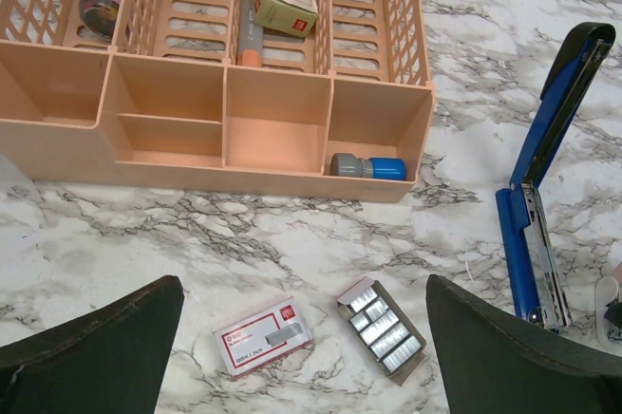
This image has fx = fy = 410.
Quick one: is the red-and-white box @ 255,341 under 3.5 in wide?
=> yes
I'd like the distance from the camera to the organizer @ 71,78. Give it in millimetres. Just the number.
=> 314
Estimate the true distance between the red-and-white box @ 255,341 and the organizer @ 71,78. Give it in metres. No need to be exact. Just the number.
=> 0.25
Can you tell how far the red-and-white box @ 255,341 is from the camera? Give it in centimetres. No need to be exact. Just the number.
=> 31
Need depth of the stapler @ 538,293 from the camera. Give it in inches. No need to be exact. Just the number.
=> 14
